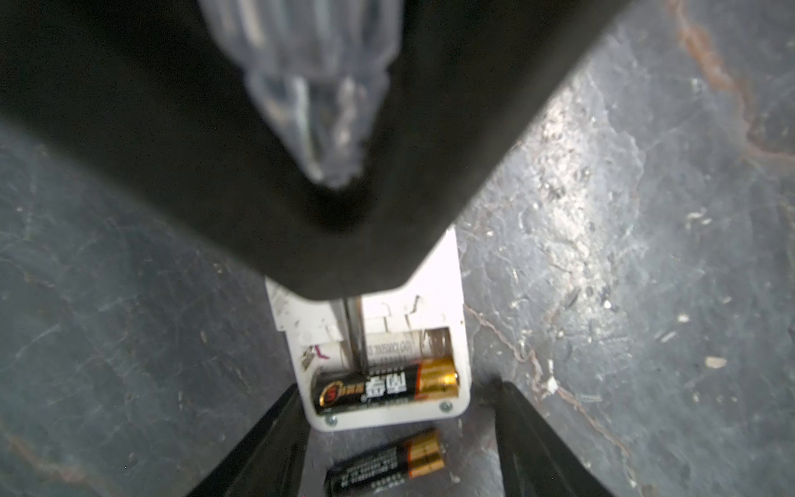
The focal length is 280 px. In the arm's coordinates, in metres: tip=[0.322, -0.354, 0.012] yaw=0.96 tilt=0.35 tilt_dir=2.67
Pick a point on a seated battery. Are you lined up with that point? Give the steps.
Seated battery: at (344, 394)
Going straight down, the gripper lands at: (400, 401)
Offset right in the image ≈ -0.018 m
Offset up in the image ≈ 0.005 m
Image right, in the arm's axes = (cos(yaw), sin(yaw)) = (cos(0.96), sin(0.96)) = (0.574, 0.819)
Image up, in the arm's axes = (-sin(yaw), cos(yaw)) = (-0.819, 0.574)
Move = offset right × image right + offset up × image up = -0.018 × (0.574, 0.819) + 0.005 × (-0.819, 0.574) = (-0.014, -0.012) m
New position = tip + move = (0.322, -0.354) + (-0.014, -0.012) = (0.308, -0.366) m
Length of the move = √((-0.014)² + (-0.012)²) = 0.018 m
Lined up (within 0.02 m)? 0.018 < 0.02, so yes
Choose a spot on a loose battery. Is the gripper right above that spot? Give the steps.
Loose battery: at (383, 465)
Going straight down, the gripper lands at: (400, 401)
Offset right in the image ≈ -0.006 m
Offset up in the image ≈ -0.021 m
Image right, in the arm's axes = (cos(yaw), sin(yaw)) = (cos(0.96), sin(0.96)) = (0.574, 0.819)
Image up, in the arm's axes = (-sin(yaw), cos(yaw)) = (-0.819, 0.574)
Move = offset right × image right + offset up × image up = -0.006 × (0.574, 0.819) + (-0.021) × (-0.819, 0.574) = (0.014, -0.017) m
New position = tip + move = (0.322, -0.354) + (0.014, -0.017) = (0.336, -0.371) m
Length of the move = √(0.014² + (-0.017)²) = 0.022 m
Lined up (within 0.02 m)? 0.022 ≥ 0.02, so no
